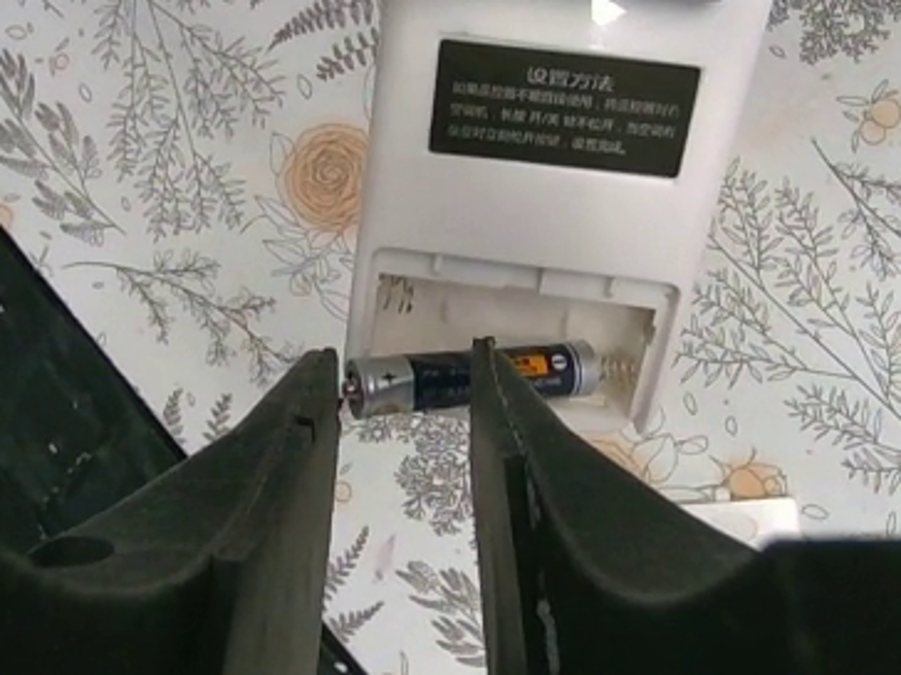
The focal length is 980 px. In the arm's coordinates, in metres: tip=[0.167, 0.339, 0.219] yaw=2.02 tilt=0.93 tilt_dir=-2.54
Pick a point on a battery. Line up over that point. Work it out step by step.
Battery: pixel (397, 384)
Spot straight below the gripper: (409, 370)
Offset right in the picture ≈ -0.002 m
Offset up in the picture ≈ -0.002 m
Picture right, in the arm's axes = (cos(yaw), sin(yaw)) = (cos(2.02), sin(2.02)) = (-0.434, 0.901)
Picture up, in the arm's axes = (-sin(yaw), cos(yaw)) = (-0.901, -0.434)
Move = offset right × picture right + offset up × picture up = -0.002 × (-0.434, 0.901) + (-0.002) × (-0.901, -0.434) = (0.003, -0.001) m
Goal = tip + move = (0.167, 0.339) + (0.003, -0.001) = (0.170, 0.338) m
Distance to move = √(0.003² + (-0.001)²) = 0.003 m
Lined up before moving (within 0.02 m)? 0.003 < 0.02, so yes
